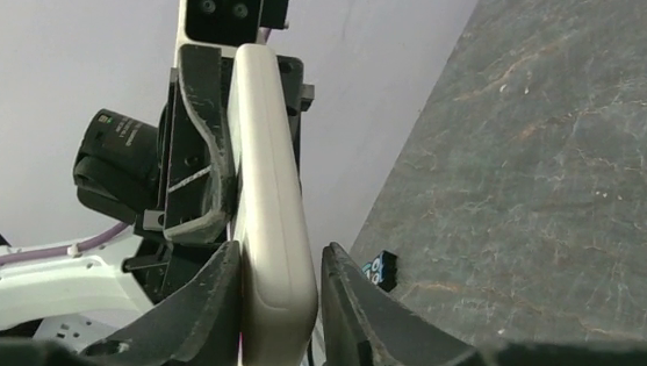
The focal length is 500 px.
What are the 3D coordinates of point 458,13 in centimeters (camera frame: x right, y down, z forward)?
(21.4, -27.1, 82.5)

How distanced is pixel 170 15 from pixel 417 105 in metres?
0.41

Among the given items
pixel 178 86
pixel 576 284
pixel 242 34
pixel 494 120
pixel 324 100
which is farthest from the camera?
pixel 324 100

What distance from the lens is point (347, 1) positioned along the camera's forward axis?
2.590 ft

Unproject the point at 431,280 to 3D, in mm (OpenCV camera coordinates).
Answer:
(113, 103, 535)

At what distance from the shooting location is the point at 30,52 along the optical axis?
69.5 cm

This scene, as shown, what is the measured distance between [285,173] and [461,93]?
0.56 meters

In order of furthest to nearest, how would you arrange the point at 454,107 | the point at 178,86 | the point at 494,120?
the point at 454,107
the point at 494,120
the point at 178,86

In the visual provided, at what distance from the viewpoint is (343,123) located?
82.2cm

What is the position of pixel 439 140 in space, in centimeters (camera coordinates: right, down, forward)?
(14.9, -5.5, 66.5)

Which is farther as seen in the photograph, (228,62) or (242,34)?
(242,34)

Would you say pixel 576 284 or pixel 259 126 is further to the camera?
pixel 576 284

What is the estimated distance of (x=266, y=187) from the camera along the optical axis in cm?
14.3

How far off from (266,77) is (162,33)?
622 millimetres

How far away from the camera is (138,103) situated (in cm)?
74.2

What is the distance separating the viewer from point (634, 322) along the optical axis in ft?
1.04

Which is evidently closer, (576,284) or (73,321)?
(576,284)

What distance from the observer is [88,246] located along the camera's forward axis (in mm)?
397

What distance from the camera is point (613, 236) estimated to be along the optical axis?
0.36 m

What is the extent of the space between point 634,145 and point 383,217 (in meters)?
0.37

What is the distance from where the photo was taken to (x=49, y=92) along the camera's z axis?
0.71 metres

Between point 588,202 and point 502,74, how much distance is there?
9.60 inches

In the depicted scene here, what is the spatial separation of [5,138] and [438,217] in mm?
621
